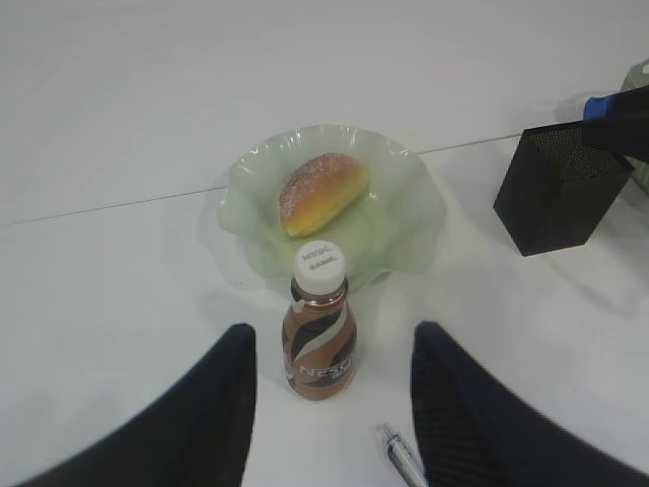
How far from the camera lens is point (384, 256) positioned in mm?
493

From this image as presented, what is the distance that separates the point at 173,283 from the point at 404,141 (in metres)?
0.323

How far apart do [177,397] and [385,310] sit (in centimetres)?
39.7

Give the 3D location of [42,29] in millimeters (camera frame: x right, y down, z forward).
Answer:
(-437, -304, 775)

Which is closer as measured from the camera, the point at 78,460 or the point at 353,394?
the point at 78,460

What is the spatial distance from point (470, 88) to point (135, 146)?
44.8 centimetres

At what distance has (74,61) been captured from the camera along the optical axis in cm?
72.3

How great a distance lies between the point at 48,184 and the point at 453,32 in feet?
2.008

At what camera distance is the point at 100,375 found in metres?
0.426

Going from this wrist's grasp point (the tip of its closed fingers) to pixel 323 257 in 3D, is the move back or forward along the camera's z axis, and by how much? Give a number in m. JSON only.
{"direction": "forward", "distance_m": 0.182}

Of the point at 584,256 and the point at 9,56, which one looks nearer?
the point at 584,256

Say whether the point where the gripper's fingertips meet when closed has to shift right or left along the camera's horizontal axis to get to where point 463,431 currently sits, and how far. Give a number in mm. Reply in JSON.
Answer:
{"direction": "right", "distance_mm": 21}

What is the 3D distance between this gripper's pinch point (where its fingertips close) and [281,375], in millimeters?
324

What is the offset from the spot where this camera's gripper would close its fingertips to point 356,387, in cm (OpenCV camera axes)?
(2.4, 10.3, 30.2)

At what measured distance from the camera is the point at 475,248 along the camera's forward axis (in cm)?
51.8

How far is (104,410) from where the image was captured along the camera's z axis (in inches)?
16.06

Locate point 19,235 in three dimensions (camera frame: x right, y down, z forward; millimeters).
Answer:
(-315, 9, 519)

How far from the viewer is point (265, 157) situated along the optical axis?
530 mm

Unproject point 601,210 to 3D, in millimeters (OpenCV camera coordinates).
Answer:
(261, -16, 475)

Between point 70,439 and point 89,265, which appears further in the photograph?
point 89,265

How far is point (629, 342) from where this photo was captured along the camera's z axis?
1.484 ft

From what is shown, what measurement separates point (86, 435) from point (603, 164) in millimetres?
487

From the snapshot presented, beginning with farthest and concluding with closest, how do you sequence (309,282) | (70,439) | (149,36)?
1. (149,36)
2. (70,439)
3. (309,282)

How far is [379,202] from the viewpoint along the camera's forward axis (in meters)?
0.546

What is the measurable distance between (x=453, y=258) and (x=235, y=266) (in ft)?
0.726

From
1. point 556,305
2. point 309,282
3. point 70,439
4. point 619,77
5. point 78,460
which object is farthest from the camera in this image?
point 619,77

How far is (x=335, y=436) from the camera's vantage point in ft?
1.302
